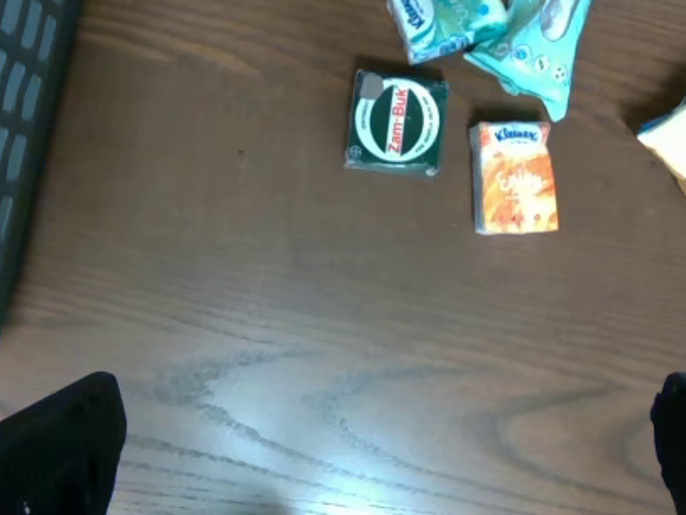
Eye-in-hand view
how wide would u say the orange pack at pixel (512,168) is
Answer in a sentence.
A gripper closing on the orange pack at pixel (512,168) needs an opening of about 0.051m.

